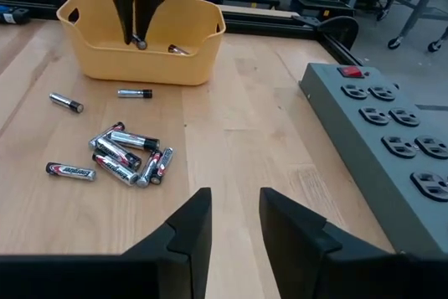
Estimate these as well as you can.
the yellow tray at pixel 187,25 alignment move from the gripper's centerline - left by 4.9 centimeters; up by 9.4 centimeters
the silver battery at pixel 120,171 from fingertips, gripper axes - left by 9.2 centimeters; down by 4.6 centimeters; forward by 12.7 centimeters
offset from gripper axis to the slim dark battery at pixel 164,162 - left by 5.5 centimeters; down by 4.5 centimeters
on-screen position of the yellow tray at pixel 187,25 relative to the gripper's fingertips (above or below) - above
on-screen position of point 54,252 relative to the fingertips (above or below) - below
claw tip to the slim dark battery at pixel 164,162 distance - 16.3 centimeters
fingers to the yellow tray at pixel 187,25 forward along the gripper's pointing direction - 37.8 centimeters
